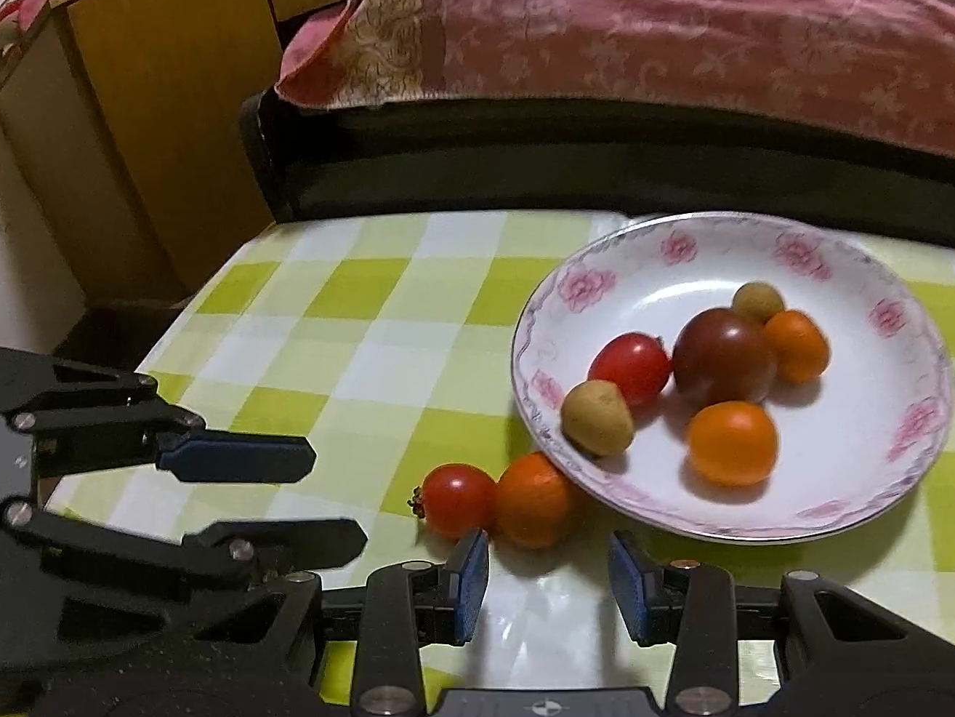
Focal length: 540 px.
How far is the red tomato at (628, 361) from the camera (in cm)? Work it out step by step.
Actual size ≈ 2.9 cm
Edge pixels: (605, 345), (664, 387)
Size in the image = sqrt((664 - 605)^2 + (387 - 345)^2) = 72 px
Distance from the camera = focal length * actual size / size in the image = 540 * 2.9 / 72 = 21.8 cm
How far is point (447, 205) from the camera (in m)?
0.355
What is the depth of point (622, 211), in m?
0.323
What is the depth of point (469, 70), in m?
0.295
